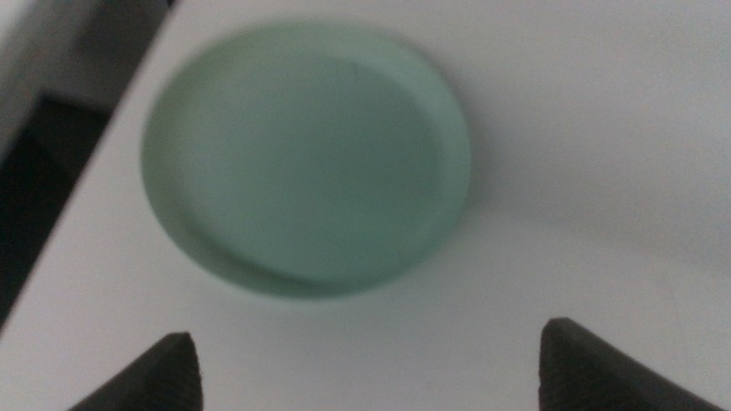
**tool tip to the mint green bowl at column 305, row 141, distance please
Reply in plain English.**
The mint green bowl sits 24.0 centimetres from the gripper's fingertips.

